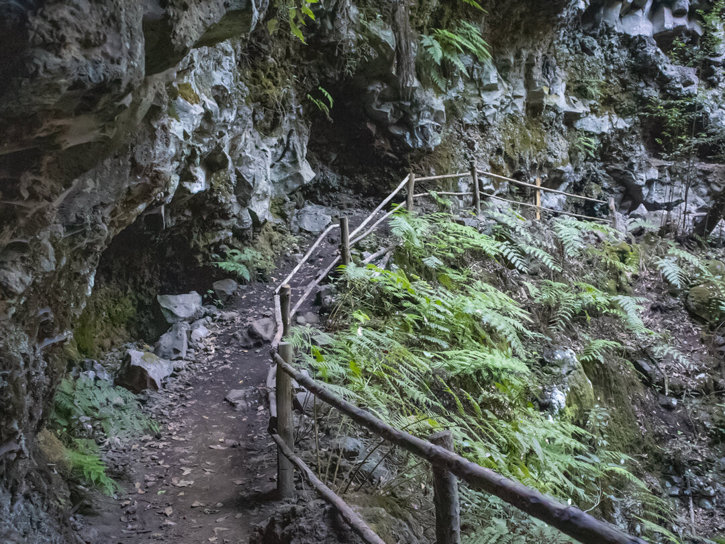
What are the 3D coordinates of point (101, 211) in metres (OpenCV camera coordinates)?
(-1.66, -0.39, 3.16)

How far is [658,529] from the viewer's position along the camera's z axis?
11.4 feet

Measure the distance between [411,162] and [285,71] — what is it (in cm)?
306

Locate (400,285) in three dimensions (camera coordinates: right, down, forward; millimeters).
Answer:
(381, 136, 4737)

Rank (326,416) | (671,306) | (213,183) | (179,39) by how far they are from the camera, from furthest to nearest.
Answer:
(671,306) > (213,183) > (326,416) > (179,39)

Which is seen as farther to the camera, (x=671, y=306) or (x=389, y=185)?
(x=389, y=185)

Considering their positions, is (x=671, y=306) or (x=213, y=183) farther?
(x=671, y=306)

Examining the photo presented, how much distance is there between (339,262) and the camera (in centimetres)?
645

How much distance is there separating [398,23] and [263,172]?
3.95m

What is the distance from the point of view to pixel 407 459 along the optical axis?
274cm

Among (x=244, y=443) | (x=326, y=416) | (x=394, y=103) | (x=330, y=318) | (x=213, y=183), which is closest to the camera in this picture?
(x=326, y=416)

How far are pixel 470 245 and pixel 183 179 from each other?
11.7 ft

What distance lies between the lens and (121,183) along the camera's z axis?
3.28 m

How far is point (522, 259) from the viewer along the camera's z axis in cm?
653

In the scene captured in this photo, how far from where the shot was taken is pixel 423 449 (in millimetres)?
1777

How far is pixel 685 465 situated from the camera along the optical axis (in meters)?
5.69

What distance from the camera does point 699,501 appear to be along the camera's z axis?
5.43 m

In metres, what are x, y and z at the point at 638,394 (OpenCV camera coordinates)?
(3.72, 1.65, 6.27)

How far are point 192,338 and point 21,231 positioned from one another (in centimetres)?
375

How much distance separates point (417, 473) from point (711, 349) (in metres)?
6.79

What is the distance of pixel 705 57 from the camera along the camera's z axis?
1067cm

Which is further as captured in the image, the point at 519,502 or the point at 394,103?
the point at 394,103

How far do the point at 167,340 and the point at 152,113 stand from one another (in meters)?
3.14
